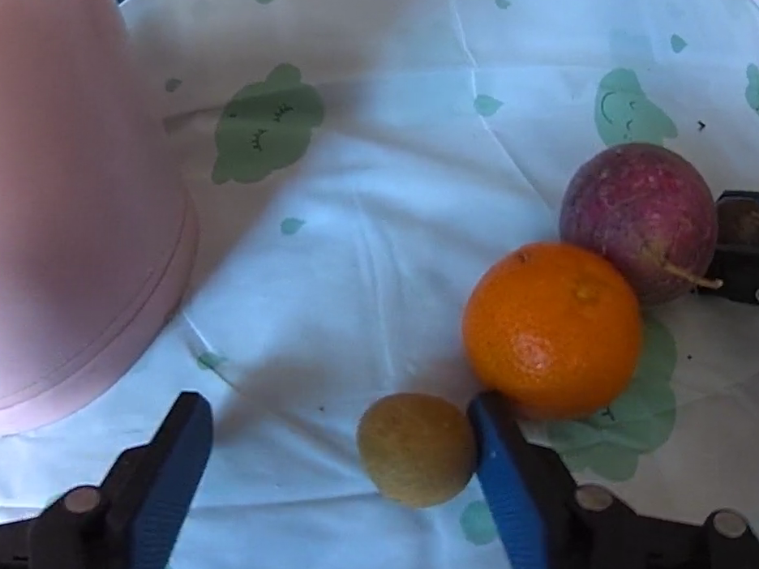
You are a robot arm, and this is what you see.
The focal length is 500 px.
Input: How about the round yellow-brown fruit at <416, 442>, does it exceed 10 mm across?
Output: Yes
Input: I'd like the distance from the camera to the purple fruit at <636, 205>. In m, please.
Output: Approximately 0.116 m
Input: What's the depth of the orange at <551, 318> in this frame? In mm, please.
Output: Approximately 102 mm
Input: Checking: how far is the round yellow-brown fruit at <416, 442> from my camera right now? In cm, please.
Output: Approximately 10.0 cm
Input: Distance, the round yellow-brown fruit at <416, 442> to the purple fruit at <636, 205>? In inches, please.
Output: Approximately 3.4 in
